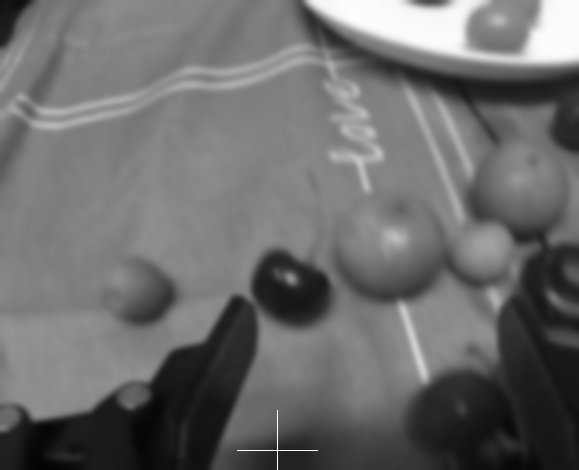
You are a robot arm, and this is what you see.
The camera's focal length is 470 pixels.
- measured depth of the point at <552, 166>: 166 mm
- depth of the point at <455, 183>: 205 mm
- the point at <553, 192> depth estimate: 164 mm
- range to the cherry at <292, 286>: 165 mm
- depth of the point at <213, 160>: 232 mm
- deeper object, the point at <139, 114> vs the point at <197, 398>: The point at <139, 114>
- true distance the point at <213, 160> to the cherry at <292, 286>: 96 mm
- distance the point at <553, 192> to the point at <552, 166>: 11 mm
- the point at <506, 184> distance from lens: 168 mm
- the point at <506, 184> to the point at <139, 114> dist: 206 mm
